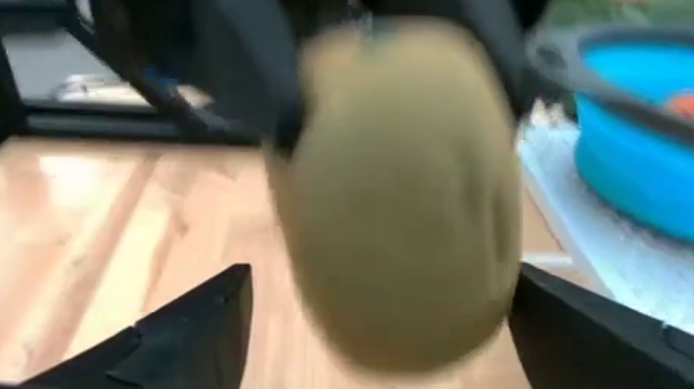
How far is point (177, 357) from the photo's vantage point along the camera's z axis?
66mm

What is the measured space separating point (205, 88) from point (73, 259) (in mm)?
393

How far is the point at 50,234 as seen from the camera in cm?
44.6

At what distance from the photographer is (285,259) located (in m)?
0.452

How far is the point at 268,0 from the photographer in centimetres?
8.7

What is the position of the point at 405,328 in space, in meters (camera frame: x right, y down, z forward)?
(0.010, 0.023, 0.087)

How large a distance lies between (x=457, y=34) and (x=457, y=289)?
0.052m

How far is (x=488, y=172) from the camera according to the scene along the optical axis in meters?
0.081

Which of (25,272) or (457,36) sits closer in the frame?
(457,36)

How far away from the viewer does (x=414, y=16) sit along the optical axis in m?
0.125

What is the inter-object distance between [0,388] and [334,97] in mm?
56

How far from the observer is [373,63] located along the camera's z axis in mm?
79

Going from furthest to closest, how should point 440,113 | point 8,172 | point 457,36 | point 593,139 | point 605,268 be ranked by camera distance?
point 8,172 > point 593,139 > point 605,268 > point 457,36 > point 440,113

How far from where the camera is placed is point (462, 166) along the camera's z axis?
0.079 m

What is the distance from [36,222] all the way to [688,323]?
1.664ft

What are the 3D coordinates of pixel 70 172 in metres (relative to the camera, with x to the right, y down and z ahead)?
(-0.302, -0.024, 0.530)

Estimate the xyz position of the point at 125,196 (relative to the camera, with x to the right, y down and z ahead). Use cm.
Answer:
(-22.9, 0.2, 50.5)

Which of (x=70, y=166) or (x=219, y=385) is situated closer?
(x=219, y=385)

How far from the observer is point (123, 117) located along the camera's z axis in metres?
0.606

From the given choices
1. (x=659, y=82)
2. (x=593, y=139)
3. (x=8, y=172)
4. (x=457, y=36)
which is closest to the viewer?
(x=457, y=36)

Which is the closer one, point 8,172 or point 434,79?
point 434,79

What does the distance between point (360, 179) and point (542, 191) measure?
0.899 feet

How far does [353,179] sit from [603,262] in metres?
0.237
